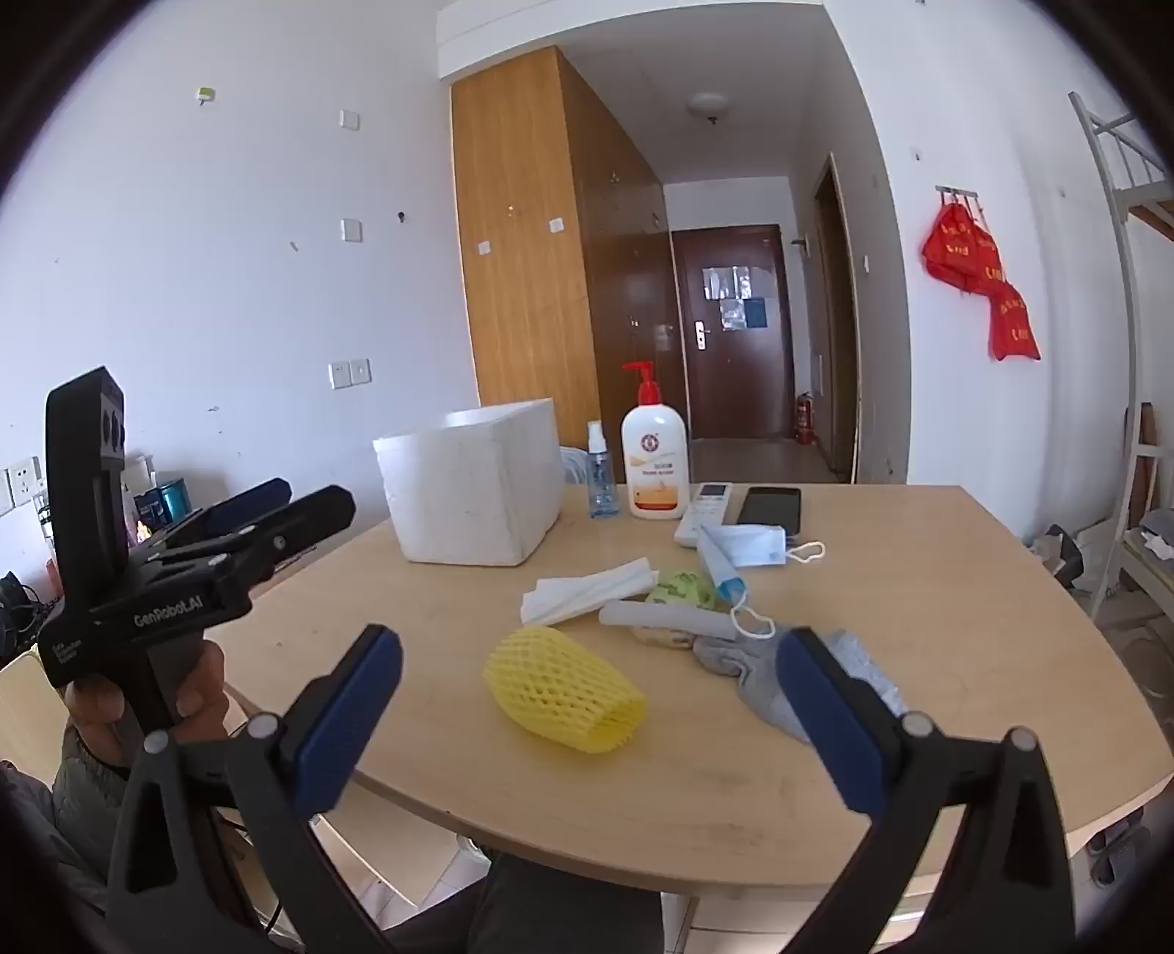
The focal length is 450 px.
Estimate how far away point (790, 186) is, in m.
3.076
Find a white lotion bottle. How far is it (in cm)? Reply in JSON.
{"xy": [654, 428], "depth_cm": 53.3}
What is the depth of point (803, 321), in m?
3.530
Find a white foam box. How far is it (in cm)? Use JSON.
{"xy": [475, 485], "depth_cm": 46.7}
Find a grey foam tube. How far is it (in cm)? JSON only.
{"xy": [682, 617], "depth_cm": 32.6}
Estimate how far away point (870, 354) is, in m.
1.794
